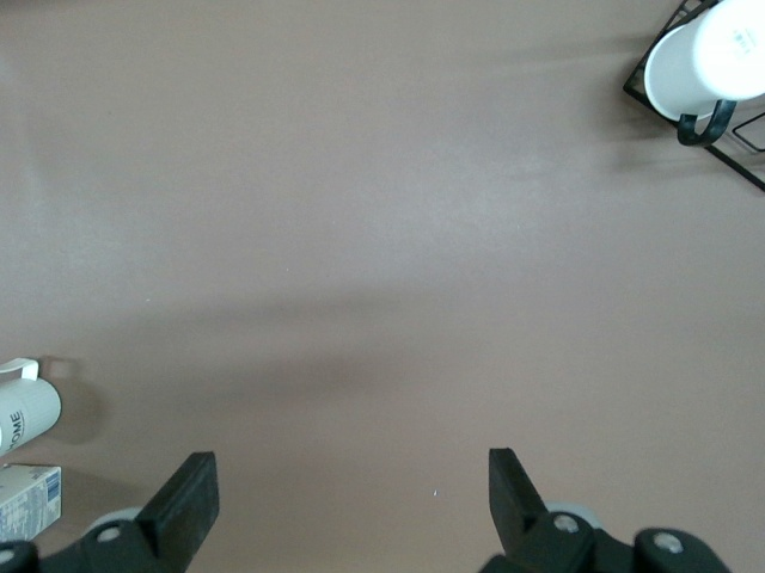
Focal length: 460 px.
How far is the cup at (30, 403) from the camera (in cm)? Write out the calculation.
Real size ~ 9.8 cm
Edge pixels: (30, 359), (30, 439)
Apparent size = 439 - 359 = 80 px
Depth = focal length * real size / apparent size = 460 * 9.8 / 80 = 56.4 cm
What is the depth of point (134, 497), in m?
0.606
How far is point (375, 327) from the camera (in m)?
0.576
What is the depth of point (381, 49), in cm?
54.3
